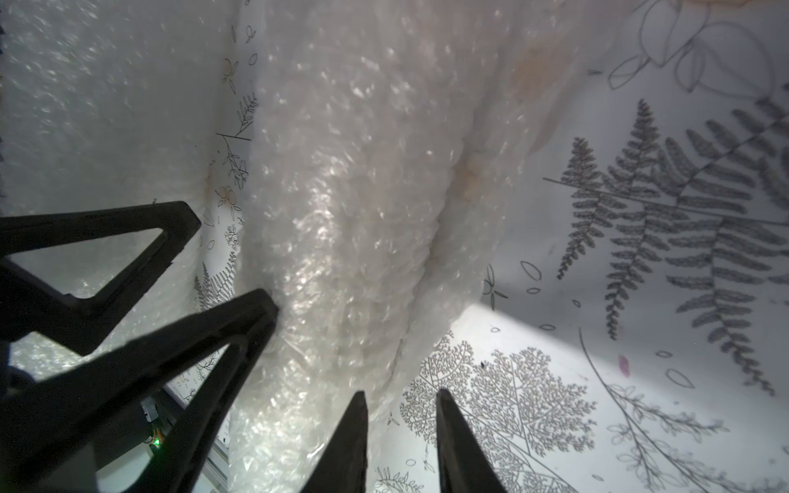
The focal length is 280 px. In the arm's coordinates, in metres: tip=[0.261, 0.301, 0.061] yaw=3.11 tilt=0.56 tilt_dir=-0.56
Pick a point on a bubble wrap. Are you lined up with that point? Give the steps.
Bubble wrap: pixel (111, 69)
Where the gripper would land: (446, 339)
Error right in the image ≈ -0.150 m
Error up in the image ≈ 0.119 m
Image right, in the arm's axes = (cos(yaw), sin(yaw)) = (cos(3.11), sin(3.11)) = (-1.000, 0.032)
Image up, in the arm's axes = (-sin(yaw), cos(yaw)) = (-0.032, -1.000)
Move = error right × image right + error up × image up = -0.150 × (-1.000, 0.032) + 0.119 × (-0.032, -1.000) = (0.146, -0.124) m
New position = tip + move = (0.261, 0.301) + (0.146, -0.124) = (0.407, 0.177) m
Length of the move = √(0.146² + (-0.124)²) = 0.192 m
Lined up (within 0.02 m)? 0.192 ≥ 0.02, so no
